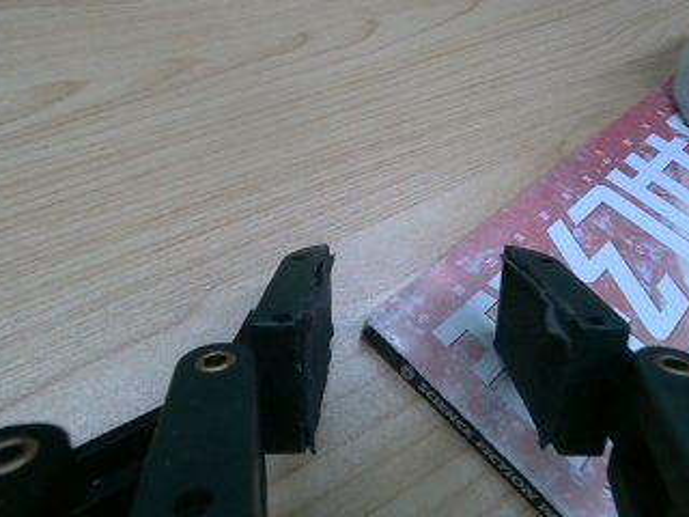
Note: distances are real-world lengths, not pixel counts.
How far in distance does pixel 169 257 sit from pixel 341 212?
47mm

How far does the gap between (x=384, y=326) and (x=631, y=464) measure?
0.06m

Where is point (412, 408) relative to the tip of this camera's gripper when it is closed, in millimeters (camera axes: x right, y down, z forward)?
(-2, 26, -11)

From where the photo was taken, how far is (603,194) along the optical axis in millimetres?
139

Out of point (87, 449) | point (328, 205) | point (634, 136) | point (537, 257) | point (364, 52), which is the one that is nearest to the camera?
point (87, 449)

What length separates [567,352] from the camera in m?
0.07

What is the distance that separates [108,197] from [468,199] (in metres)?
0.10

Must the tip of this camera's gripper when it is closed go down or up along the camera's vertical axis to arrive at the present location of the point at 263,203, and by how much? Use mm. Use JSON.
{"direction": "up", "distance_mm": 22}

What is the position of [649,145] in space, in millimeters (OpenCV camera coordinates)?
(107, -40, 157)

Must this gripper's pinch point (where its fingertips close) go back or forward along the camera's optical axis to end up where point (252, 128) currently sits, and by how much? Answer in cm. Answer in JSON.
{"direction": "forward", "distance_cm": 3.7}

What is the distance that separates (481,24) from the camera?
0.693 ft

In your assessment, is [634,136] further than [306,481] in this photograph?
Yes

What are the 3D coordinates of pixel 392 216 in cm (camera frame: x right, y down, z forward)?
(1.4, -1.2, 13.3)

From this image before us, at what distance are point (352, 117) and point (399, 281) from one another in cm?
6.7

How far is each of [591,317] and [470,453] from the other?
4.5 centimetres

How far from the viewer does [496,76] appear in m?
0.19

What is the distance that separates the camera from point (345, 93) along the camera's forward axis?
16.6 cm

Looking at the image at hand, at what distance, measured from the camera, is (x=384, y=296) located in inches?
4.61

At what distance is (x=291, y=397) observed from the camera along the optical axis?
71 millimetres

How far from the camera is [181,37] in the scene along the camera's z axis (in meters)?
0.17

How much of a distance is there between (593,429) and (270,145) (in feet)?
0.38

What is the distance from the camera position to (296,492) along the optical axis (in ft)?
0.29

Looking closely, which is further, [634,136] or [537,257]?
[634,136]

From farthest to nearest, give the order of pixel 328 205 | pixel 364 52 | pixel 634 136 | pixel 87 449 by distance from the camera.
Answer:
pixel 364 52 → pixel 634 136 → pixel 328 205 → pixel 87 449

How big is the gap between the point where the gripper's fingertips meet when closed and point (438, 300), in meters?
0.007

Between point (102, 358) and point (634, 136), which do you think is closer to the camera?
point (102, 358)

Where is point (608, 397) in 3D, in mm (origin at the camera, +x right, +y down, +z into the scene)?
(39, 21, 67)
